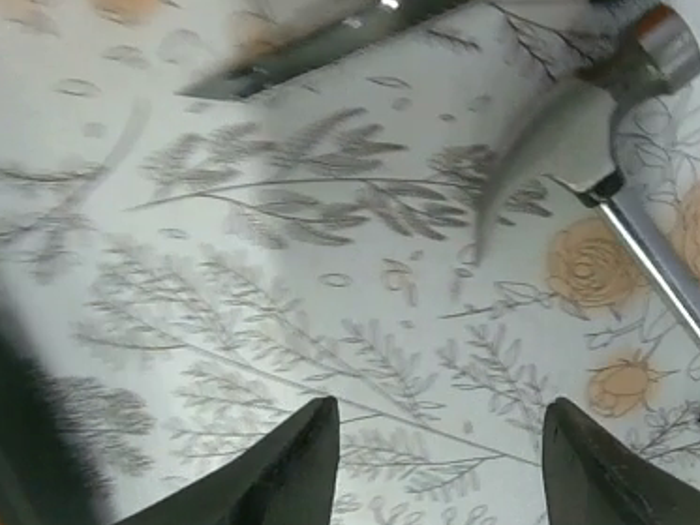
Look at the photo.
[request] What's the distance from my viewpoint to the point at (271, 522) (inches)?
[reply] I'd estimate 3.6 in.
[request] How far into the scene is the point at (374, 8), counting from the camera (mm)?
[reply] It's roughly 188 mm from the lens.
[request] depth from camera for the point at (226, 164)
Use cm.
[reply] That's 20.7 cm.
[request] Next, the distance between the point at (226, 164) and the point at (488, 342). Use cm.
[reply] 8.8 cm or so.
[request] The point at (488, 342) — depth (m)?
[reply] Looks like 0.210 m.
